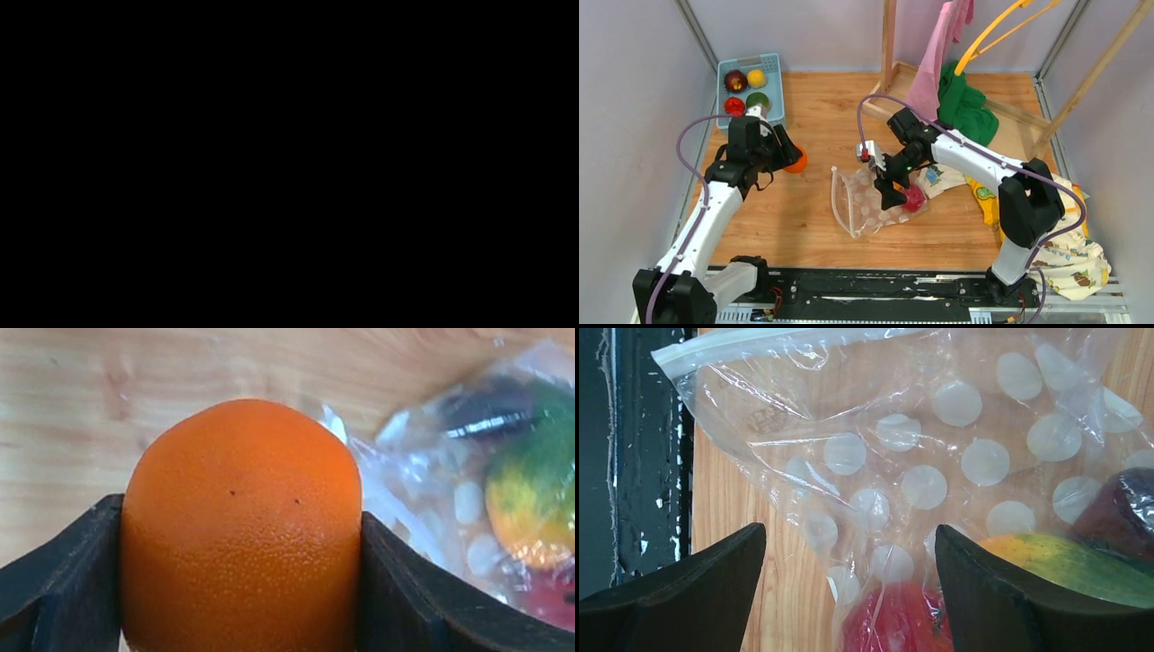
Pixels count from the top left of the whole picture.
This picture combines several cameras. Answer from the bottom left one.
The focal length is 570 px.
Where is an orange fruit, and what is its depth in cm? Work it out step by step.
Pixel: (239, 553)
Edge pixels: (121, 559), (359, 559)
Span in pixels = 359 − 121 = 238 px
True span ≈ 5.1 cm
Distance = focal length × true span ÷ span in pixels = 570 × 5.1 ÷ 238 = 12.2 cm
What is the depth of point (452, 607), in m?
0.083
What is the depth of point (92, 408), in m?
0.284
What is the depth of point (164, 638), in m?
0.116
